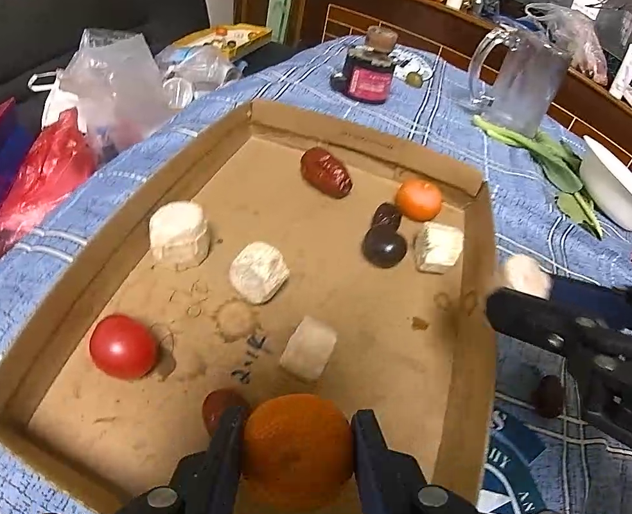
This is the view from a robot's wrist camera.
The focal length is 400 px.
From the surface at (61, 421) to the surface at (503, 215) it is 35.8 cm.
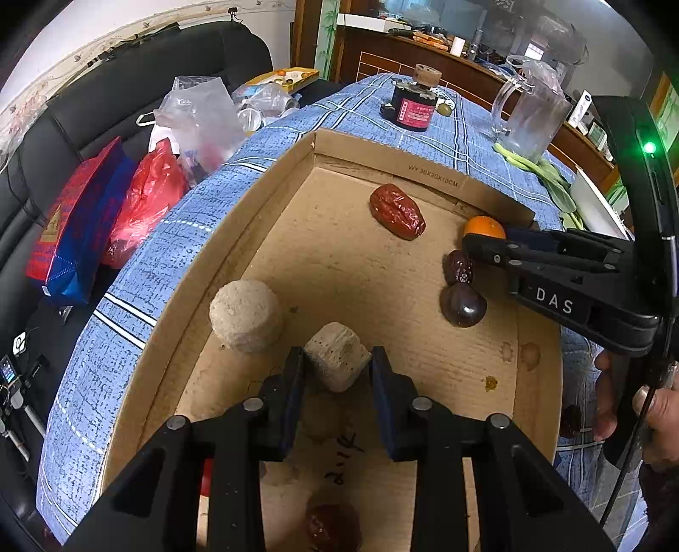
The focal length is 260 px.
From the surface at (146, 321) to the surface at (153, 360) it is 3.8 cm.
